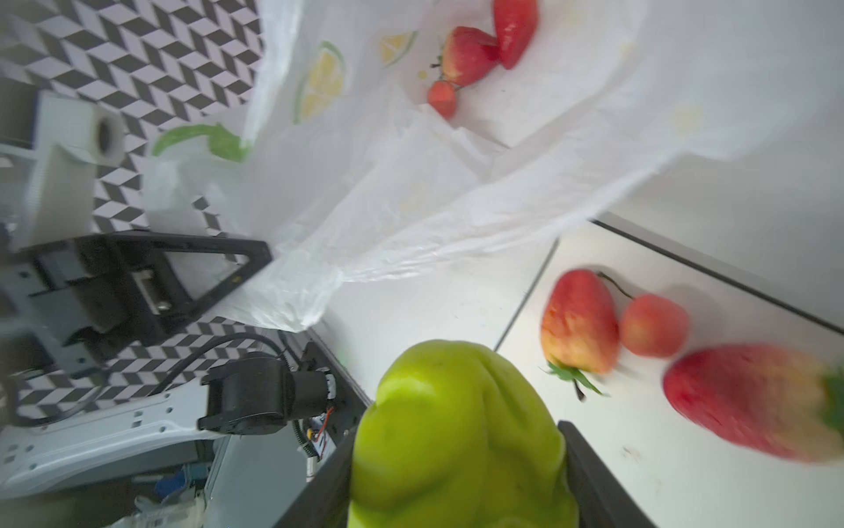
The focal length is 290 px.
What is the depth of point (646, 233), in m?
0.23
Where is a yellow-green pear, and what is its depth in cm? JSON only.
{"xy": [456, 434], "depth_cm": 7.2}
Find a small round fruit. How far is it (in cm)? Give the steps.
Position in the image: (653, 324)
Edges: (644, 356), (663, 297)
Apparent size = sqrt((663 - 644)^2 + (356 - 297)^2) = 62 px
Actual size: about 3.7 cm
Distance from the camera = focal length * actual size / apparent size = 290 * 3.7 / 62 = 17.3 cm
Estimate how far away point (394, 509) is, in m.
0.07
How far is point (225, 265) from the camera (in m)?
0.21
